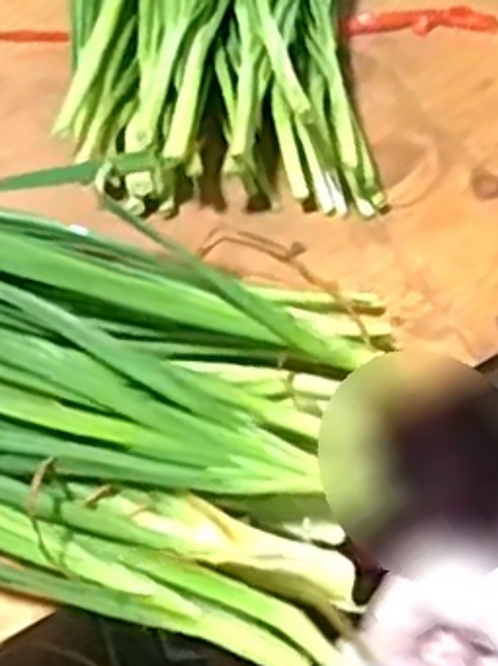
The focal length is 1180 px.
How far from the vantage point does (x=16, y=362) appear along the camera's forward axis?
1.287ft

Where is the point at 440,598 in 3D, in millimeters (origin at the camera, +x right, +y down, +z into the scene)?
(54, 76, 341)

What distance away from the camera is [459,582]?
34.0 cm

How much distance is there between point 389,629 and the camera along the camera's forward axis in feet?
1.14

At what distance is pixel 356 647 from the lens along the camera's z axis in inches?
13.89

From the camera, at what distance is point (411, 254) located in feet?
1.70

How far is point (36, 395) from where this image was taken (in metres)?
0.39

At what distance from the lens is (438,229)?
52.8 cm

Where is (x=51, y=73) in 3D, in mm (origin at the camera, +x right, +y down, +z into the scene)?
(-92, -120, 546)

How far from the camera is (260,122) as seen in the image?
0.52 metres

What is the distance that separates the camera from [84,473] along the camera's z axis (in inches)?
15.22
